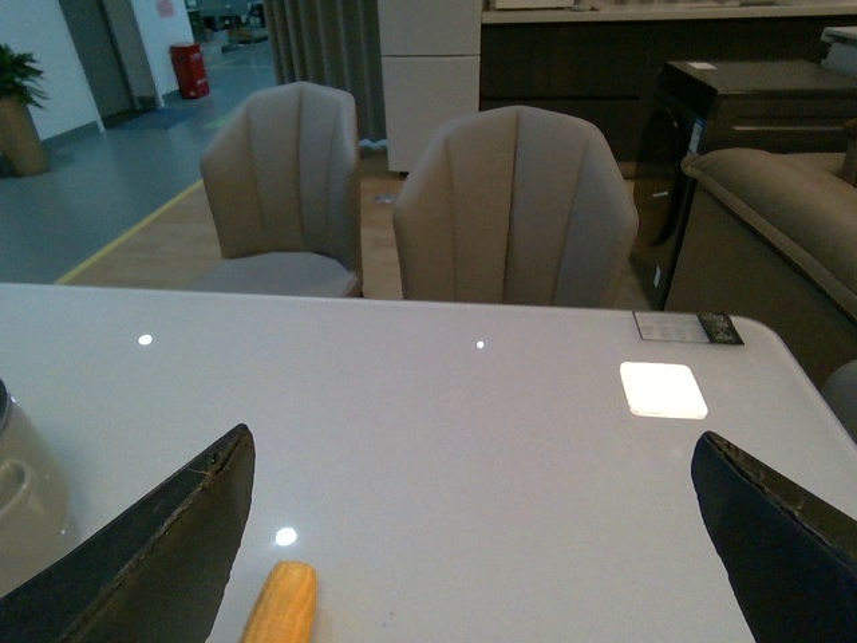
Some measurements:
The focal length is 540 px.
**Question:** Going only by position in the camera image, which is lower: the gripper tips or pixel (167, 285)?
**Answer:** the gripper tips

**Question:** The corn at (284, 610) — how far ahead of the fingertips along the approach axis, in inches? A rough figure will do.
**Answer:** 6 in

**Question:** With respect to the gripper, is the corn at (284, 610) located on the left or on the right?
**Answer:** left

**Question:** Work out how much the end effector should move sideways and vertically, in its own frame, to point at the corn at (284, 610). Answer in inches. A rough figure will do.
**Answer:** left by 4 in, down by 11 in

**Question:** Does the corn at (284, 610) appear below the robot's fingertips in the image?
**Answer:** yes

